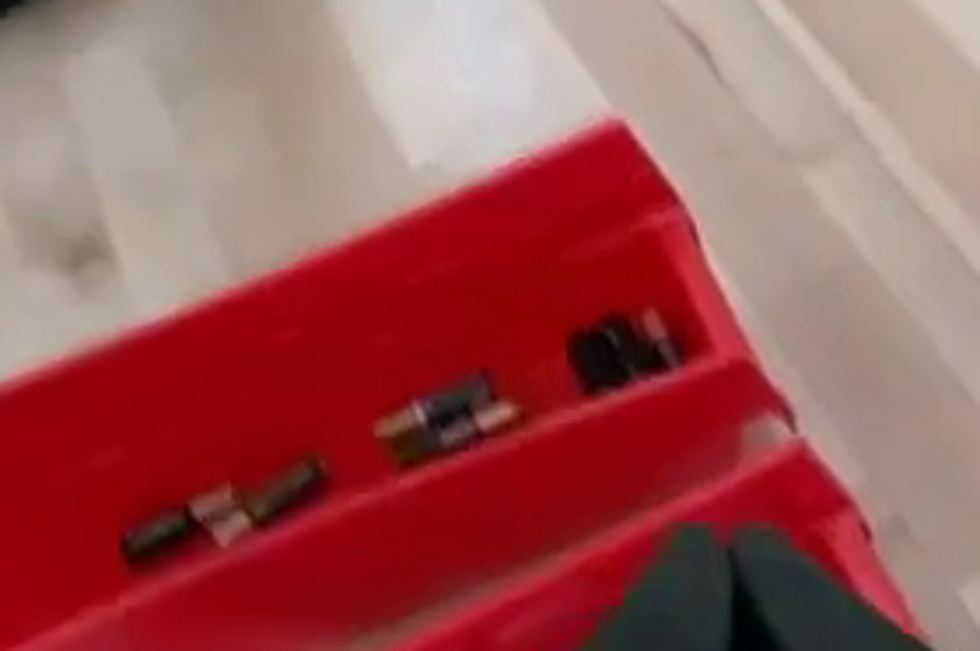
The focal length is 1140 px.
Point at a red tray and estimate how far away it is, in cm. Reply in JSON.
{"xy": [19, 470], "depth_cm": 40.1}
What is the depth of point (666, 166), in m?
0.499
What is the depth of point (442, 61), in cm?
55.5
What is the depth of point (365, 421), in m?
0.448
